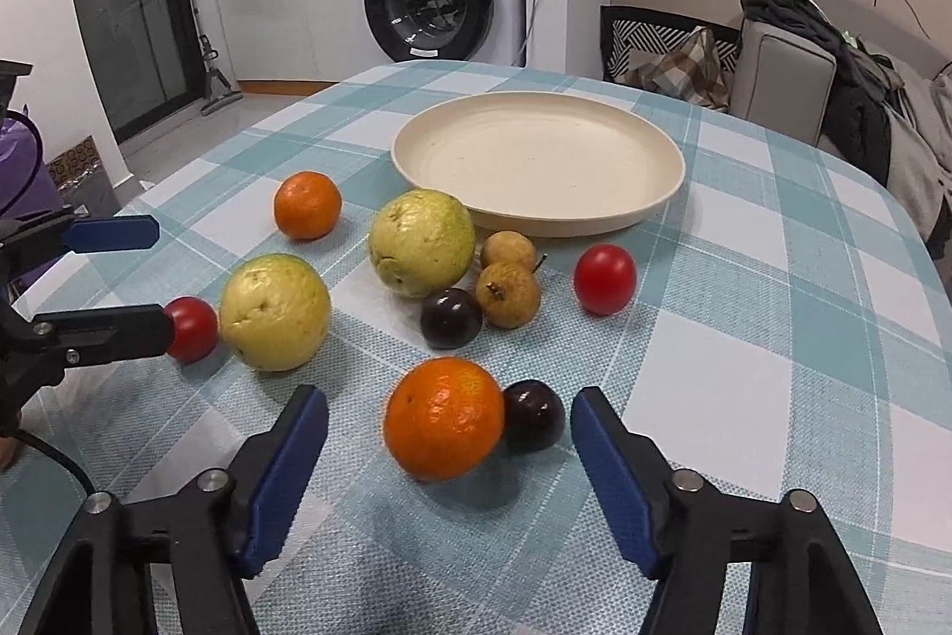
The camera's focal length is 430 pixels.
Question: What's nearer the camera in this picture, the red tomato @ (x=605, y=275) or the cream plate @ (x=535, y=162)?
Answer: The red tomato sits closer.

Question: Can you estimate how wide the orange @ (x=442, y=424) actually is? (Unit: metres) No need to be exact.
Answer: About 0.04 metres, judging by the image.

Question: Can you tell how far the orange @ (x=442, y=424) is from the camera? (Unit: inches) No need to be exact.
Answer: It's roughly 5 inches from the lens.

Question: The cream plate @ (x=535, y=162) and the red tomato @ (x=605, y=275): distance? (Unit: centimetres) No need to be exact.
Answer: The distance is about 14 centimetres.

